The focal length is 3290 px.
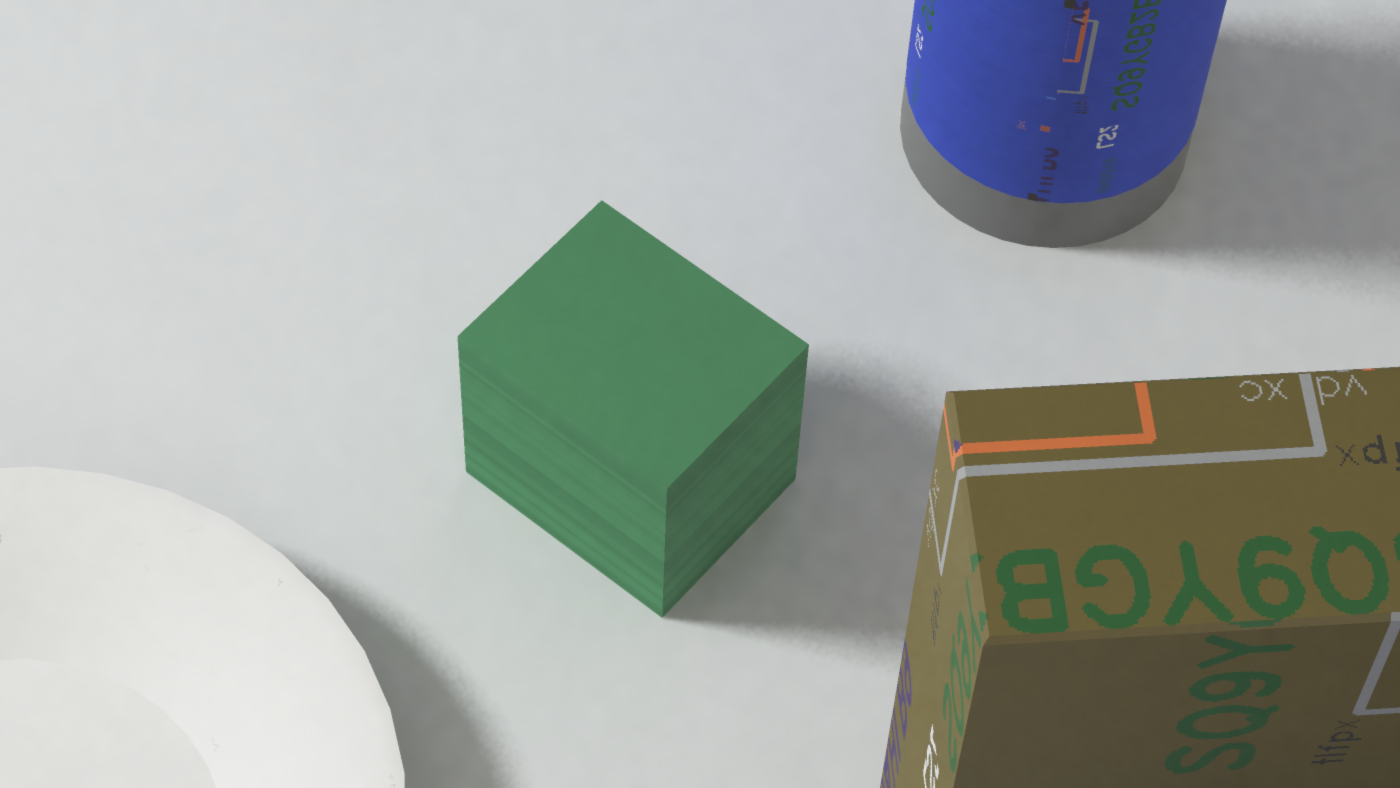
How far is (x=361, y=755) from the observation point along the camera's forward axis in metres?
0.563

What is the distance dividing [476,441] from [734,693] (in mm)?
66

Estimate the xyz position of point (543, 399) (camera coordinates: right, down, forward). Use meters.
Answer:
(-0.027, 0.001, 0.569)

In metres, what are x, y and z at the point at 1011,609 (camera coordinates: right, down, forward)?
(0.038, 0.026, 0.397)

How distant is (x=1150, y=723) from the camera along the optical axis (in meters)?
0.417

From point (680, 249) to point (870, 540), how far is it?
74 millimetres

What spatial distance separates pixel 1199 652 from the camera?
0.401 metres

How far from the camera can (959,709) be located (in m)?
0.418

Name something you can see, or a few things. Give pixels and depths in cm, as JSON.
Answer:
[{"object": "block", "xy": [631, 406], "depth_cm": 56.8}]

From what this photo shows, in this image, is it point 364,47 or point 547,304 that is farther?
point 364,47

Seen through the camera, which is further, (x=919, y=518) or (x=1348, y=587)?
(x=919, y=518)

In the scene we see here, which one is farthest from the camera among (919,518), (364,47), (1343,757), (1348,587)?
(364,47)

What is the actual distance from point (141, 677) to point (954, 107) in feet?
0.606

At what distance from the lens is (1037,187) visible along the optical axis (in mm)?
629

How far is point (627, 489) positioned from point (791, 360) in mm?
36

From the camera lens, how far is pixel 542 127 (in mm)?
657

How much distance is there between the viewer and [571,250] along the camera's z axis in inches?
23.06

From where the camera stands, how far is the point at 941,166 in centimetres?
64.0
